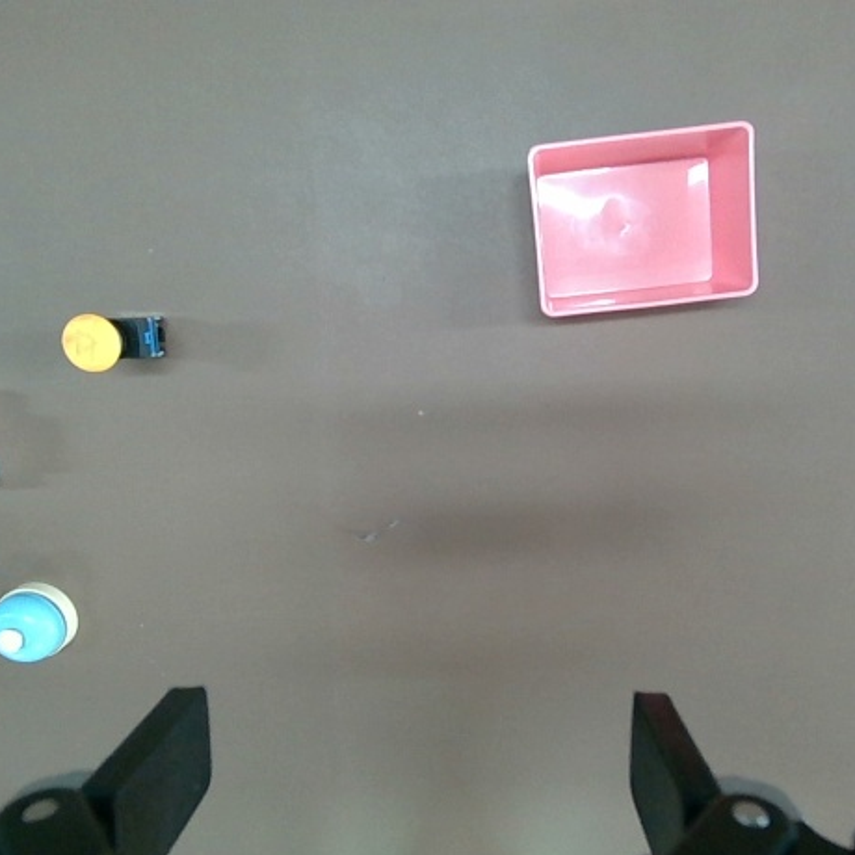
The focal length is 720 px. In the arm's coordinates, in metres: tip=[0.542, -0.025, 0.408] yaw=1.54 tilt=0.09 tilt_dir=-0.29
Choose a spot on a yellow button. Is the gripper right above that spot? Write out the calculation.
Yellow button: pixel (92, 342)
Going straight down, the gripper lands at: (467, 421)
Offset right in the picture ≈ -0.249 m
Offset up in the picture ≈ 0.068 m
Picture right, in the arm's axes = (cos(yaw), sin(yaw)) = (cos(1.54), sin(1.54)) = (0.031, 1.000)
Picture up, in the arm's axes = (-sin(yaw), cos(yaw)) = (-1.000, 0.031)
Move = offset right × picture right + offset up × picture up = -0.249 × (0.031, 1.000) + 0.068 × (-1.000, 0.031) = (-0.076, -0.247) m
Target = tip + move = (0.542, -0.025) + (-0.076, -0.247) = (0.466, -0.272) m
Distance to move = √((-0.076)² + (-0.247)²) = 0.258 m
Lined up (within 0.02 m)? 0.258 ≥ 0.02, so no
